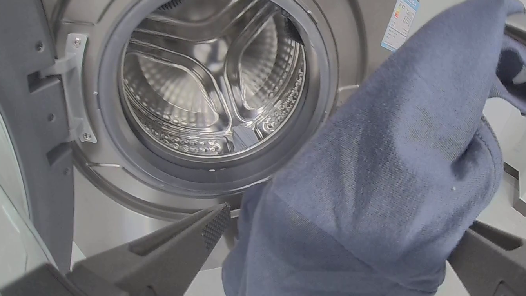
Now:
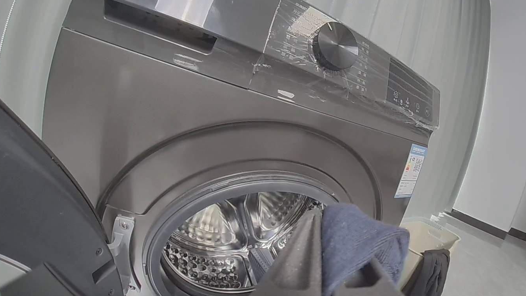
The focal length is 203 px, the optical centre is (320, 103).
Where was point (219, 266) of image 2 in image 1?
[201, 146]
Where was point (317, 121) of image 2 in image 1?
out of view
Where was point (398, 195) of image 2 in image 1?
[384, 43]
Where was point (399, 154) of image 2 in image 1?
out of view
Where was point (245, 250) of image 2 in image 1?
[229, 131]
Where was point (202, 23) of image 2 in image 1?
out of view
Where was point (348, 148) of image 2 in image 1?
out of view
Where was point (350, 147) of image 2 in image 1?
out of view
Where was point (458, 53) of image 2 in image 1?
out of view
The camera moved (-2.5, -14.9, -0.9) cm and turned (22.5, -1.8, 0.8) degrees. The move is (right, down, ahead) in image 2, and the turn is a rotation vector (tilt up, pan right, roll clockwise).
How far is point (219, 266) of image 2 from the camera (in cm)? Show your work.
In image 1: (201, 146)
Lens distortion: too large to triangulate
Depth by eye ≈ 42.8 cm
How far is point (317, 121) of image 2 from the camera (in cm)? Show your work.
In image 1: out of view, so can't triangulate
Depth by eye ≈ 25.5 cm
